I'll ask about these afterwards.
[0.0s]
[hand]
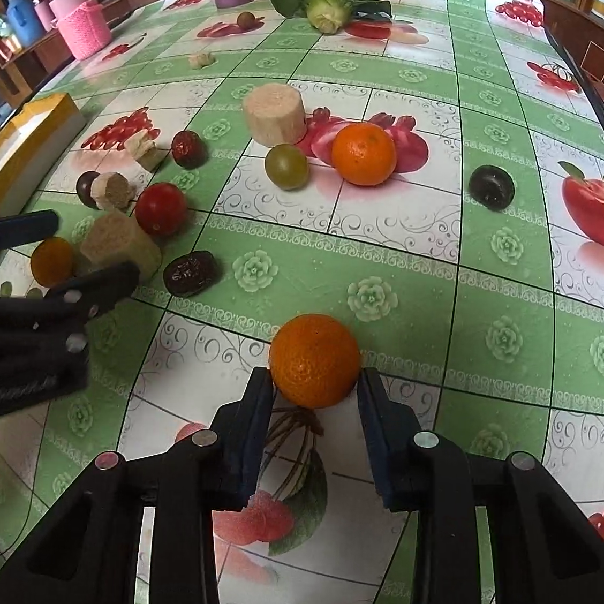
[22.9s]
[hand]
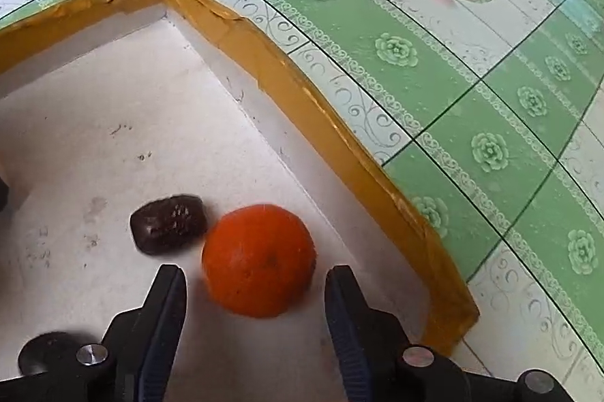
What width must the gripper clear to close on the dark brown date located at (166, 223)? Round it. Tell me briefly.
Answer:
Something like 2 cm.
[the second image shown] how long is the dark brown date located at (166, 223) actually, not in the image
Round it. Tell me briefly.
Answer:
Approximately 3 cm.
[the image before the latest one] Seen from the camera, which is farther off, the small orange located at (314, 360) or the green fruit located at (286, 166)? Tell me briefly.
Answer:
Farther: the green fruit
